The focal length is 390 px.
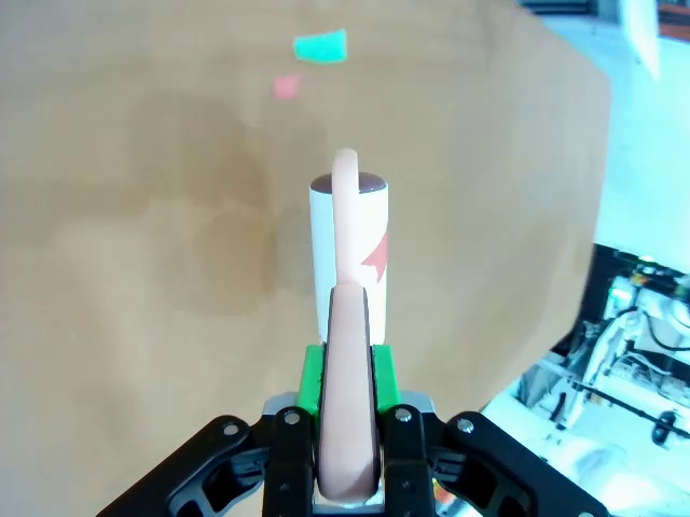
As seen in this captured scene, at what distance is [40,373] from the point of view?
17.6cm

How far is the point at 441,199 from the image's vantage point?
356mm

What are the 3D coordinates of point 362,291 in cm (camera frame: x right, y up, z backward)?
(0.7, -1.1, -15.4)

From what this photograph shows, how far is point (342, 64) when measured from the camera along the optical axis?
24.5cm

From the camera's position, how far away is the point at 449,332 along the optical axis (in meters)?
0.437

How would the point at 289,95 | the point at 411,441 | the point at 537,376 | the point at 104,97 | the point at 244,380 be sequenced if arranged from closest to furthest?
the point at 411,441 < the point at 104,97 < the point at 289,95 < the point at 244,380 < the point at 537,376

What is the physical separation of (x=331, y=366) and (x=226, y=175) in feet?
0.484

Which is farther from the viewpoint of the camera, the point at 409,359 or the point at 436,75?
the point at 409,359

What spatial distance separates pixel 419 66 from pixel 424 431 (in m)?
0.287

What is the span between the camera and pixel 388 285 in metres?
0.342

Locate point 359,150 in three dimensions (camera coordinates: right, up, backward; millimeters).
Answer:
(11, 84, -278)

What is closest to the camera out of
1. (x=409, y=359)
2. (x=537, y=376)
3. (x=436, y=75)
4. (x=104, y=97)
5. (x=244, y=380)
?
(x=104, y=97)

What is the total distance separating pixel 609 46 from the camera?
3.529ft

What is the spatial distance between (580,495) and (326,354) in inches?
3.63

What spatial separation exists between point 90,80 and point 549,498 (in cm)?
24.4

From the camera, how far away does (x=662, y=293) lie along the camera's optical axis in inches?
52.04

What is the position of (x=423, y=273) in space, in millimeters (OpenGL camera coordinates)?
(76, -8, -372)

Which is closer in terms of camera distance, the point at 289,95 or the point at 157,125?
the point at 157,125

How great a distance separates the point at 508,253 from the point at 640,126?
1.184 metres

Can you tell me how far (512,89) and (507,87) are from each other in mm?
13

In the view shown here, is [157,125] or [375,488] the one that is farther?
[157,125]

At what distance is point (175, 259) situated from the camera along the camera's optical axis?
0.711 feet

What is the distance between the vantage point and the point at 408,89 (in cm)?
28.9
